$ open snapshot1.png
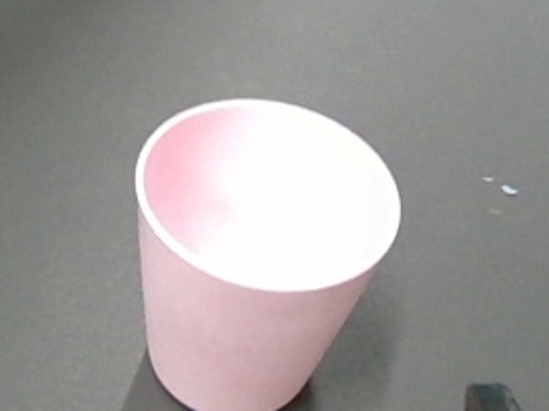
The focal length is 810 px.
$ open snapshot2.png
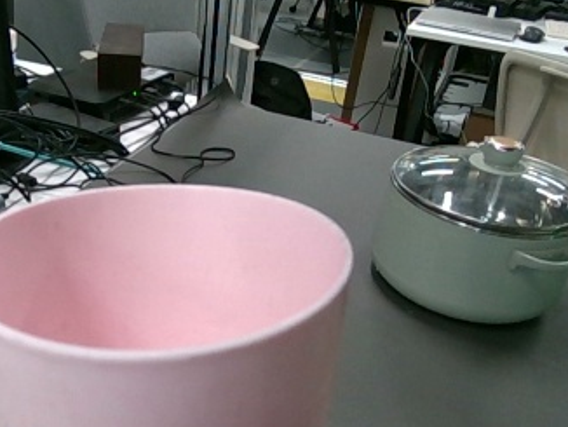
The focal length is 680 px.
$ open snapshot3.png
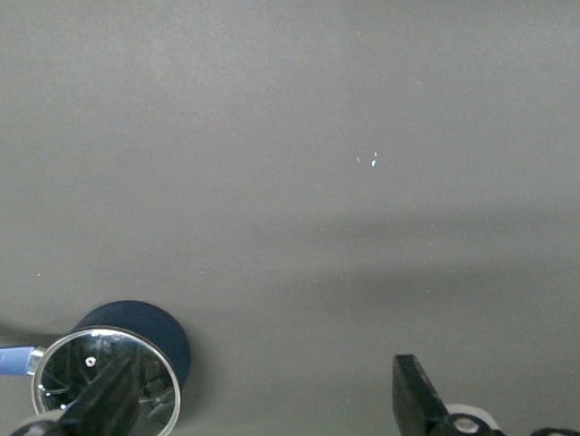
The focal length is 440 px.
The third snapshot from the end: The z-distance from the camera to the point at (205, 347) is 23 centimetres.
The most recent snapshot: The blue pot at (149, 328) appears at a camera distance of 53 centimetres.
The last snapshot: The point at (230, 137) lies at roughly 52 centimetres from the camera.
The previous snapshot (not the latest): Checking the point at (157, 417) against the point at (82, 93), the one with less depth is the point at (157, 417).
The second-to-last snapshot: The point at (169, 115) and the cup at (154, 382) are 124 centimetres apart.
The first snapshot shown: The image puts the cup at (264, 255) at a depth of 28 centimetres.
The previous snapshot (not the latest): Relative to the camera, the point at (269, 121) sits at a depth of 135 centimetres.
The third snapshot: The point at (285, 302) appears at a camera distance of 57 centimetres.
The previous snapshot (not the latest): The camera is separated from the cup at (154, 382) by 9 centimetres.
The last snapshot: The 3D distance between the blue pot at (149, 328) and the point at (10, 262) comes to 20 centimetres.
